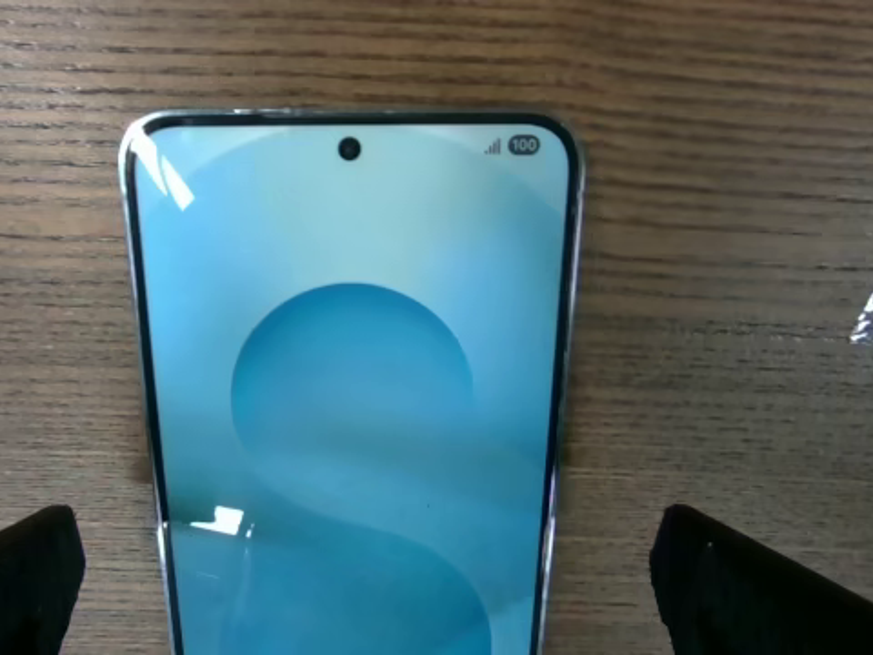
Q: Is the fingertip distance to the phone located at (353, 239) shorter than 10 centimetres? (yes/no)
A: yes
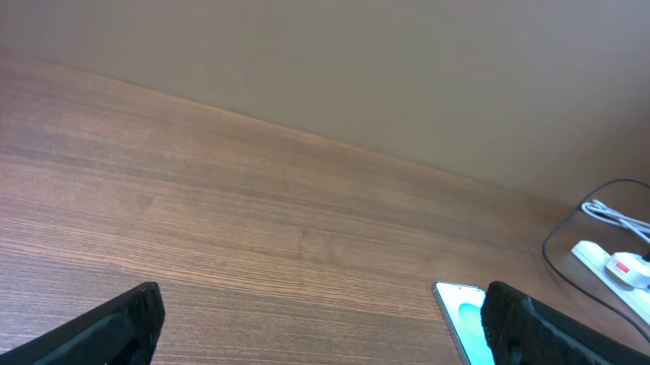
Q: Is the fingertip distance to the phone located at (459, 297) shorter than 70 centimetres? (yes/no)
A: yes
